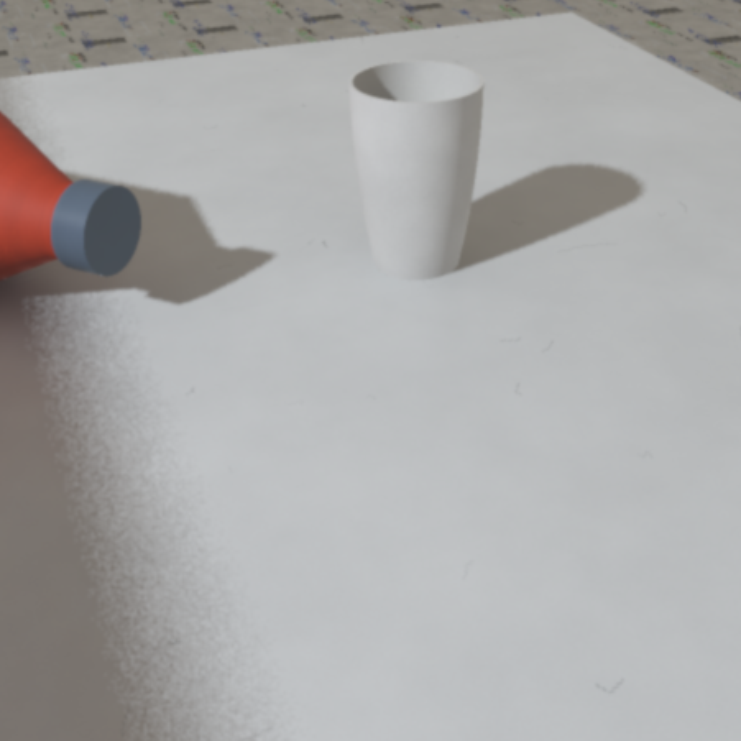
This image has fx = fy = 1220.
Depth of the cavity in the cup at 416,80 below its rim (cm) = 6cm
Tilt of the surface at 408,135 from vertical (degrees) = 2°
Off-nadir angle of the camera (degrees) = 59°
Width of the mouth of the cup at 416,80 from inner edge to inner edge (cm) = 4cm
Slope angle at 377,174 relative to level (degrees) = 85°
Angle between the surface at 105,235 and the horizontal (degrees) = 90°
